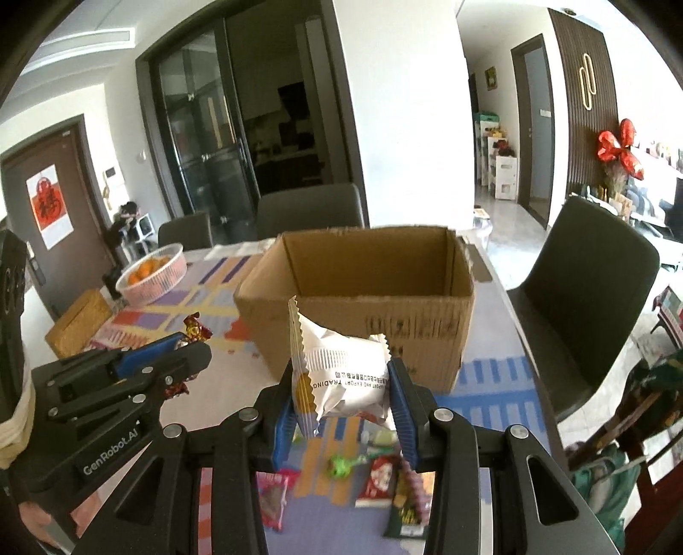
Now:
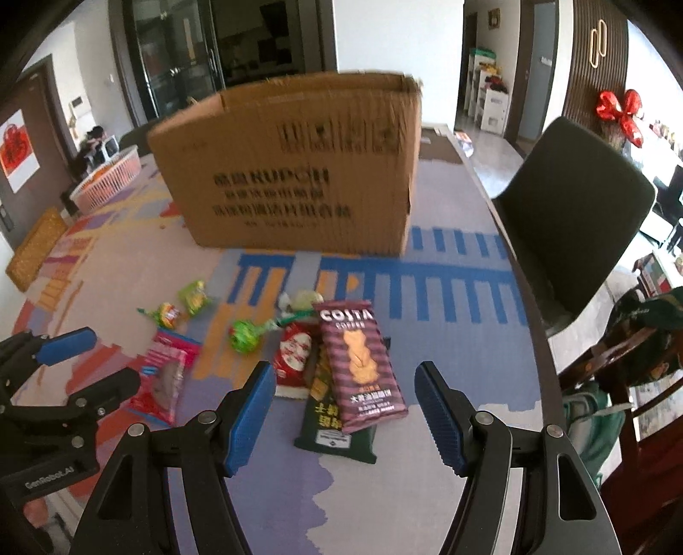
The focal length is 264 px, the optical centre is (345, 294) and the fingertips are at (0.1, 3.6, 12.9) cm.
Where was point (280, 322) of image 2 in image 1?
[368, 457]
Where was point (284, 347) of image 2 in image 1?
[374, 475]
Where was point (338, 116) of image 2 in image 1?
[415, 316]
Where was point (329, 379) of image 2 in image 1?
[407, 493]
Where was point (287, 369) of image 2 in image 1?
[377, 490]
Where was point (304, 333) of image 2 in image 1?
[387, 464]
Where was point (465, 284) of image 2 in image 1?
[499, 408]
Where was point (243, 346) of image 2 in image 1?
[340, 475]
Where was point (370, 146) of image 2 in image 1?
[436, 334]
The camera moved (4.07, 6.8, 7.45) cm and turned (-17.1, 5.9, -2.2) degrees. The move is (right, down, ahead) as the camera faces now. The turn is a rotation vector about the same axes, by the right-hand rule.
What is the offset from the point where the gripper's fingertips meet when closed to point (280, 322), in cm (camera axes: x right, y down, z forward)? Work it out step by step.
In image 1: (368, 457)
Lens distortion: too large to triangulate
Estimated depth ≈ 18.7 cm
Right of the camera = (x − centre x) × depth ÷ focal length = (280 − 345) × 18.7 ÷ 264 = -4.6 cm
Down from the camera = (y − centre y) × depth ÷ focal length = (322 − 294) × 18.7 ÷ 264 = 2.0 cm
Offset = (right, down, depth) − fingertips = (-4.6, 2.0, 18.7) − (0.1, 3.6, 12.9) = (-4.7, -1.6, 5.8) cm
Between the fingers? no
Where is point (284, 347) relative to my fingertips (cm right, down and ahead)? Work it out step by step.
In image 1: (374, 475)
Lens distortion: too large to triangulate
Estimated depth ≈ 17.6 cm
Right of the camera ≈ -4.2 cm
Down from the camera ≈ 3.7 cm
Offset = (right, down, depth) − fingertips = (-4.2, 3.7, 17.6) − (0.1, 3.6, 12.9) = (-4.3, 0.1, 4.7) cm
Between the fingers? no
